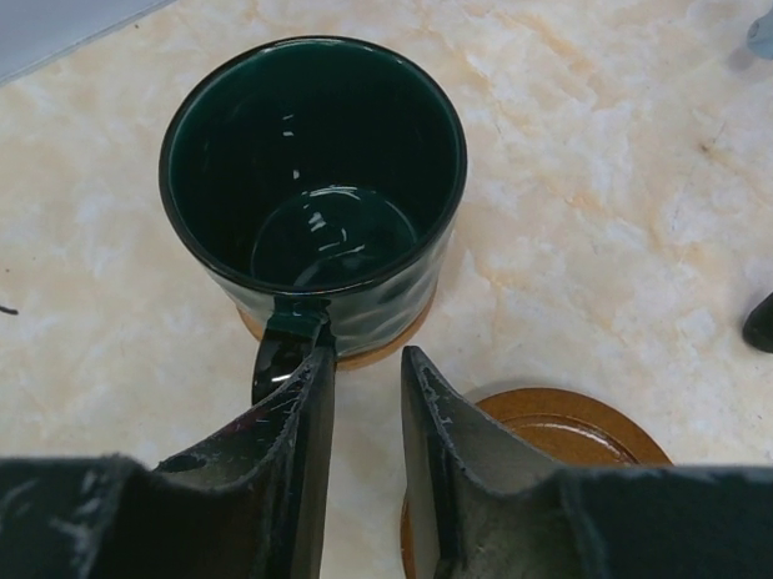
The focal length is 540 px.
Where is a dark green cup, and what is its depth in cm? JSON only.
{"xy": [314, 147], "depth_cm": 20.6}
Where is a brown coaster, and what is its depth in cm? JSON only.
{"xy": [560, 419], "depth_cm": 20.9}
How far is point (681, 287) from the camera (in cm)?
23.9
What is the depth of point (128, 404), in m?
0.220
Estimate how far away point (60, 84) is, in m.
0.277
